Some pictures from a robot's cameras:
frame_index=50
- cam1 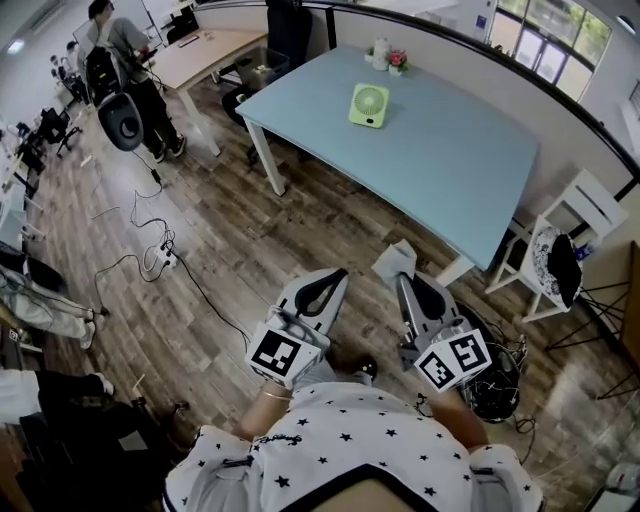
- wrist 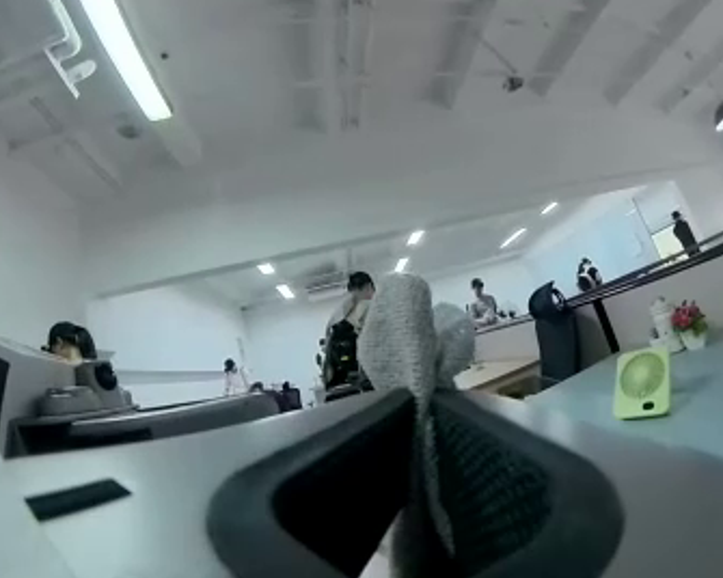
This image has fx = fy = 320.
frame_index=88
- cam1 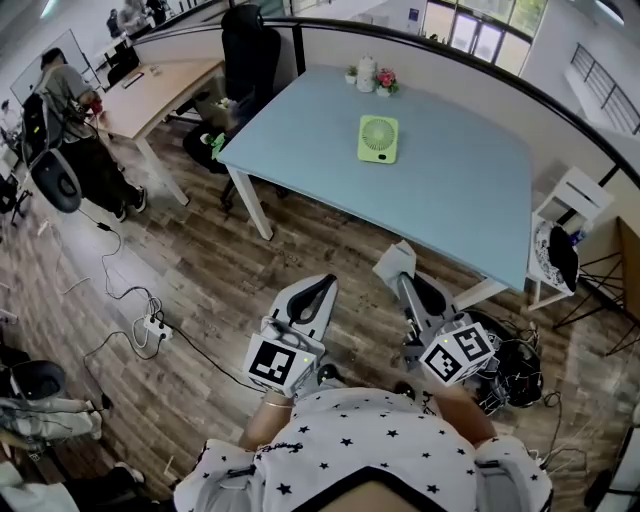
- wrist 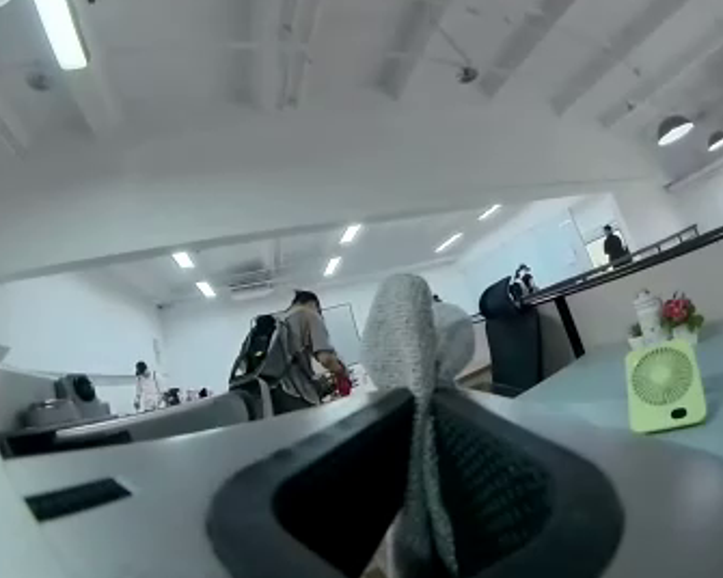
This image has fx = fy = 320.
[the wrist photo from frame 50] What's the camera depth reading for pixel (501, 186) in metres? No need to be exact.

around 3.1 m

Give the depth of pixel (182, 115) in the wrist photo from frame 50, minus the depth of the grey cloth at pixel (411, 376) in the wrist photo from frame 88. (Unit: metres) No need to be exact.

2.2 m

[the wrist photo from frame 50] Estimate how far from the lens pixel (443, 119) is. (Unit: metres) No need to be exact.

around 3.2 m

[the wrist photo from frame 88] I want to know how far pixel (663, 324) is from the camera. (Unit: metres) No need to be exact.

around 0.6 m

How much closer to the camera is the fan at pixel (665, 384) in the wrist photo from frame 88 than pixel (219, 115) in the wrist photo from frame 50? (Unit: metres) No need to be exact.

2.3 m

